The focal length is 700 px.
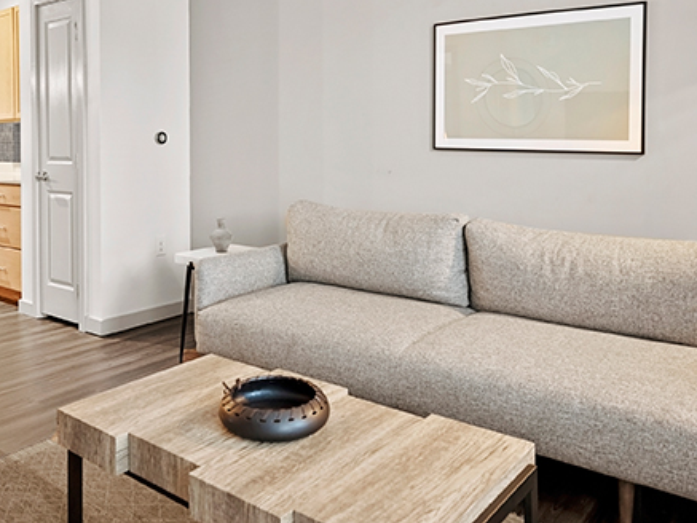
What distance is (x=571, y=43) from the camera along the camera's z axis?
3.05 meters

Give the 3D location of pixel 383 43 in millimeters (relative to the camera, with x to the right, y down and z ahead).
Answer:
(171, -1132, 3560)

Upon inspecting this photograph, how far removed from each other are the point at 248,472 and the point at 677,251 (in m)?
1.80

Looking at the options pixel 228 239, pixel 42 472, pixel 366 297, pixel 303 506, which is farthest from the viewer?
pixel 228 239

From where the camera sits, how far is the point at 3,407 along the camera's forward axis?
9.71 ft

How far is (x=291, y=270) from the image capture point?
3.52 meters

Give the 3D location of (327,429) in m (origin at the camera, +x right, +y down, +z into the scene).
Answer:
(-0.07, 0.42, 1.86)

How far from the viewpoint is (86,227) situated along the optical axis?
13.1 ft

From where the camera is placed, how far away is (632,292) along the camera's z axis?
269 cm

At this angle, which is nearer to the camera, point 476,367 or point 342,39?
point 476,367

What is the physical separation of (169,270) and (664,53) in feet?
9.98

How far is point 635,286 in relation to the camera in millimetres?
2680

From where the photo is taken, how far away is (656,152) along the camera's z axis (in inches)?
116

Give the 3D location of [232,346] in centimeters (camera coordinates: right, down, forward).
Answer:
(-51, 36, 303)

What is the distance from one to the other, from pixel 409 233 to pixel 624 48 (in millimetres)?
1159

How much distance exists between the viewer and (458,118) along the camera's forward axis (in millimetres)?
3393

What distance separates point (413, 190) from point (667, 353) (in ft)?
4.73

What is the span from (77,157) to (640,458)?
3266mm

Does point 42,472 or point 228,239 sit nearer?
point 42,472

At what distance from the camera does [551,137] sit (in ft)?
10.4

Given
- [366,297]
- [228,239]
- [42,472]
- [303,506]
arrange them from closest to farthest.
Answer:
[303,506]
[42,472]
[366,297]
[228,239]

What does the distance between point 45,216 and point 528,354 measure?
316cm

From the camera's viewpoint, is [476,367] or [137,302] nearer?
[476,367]
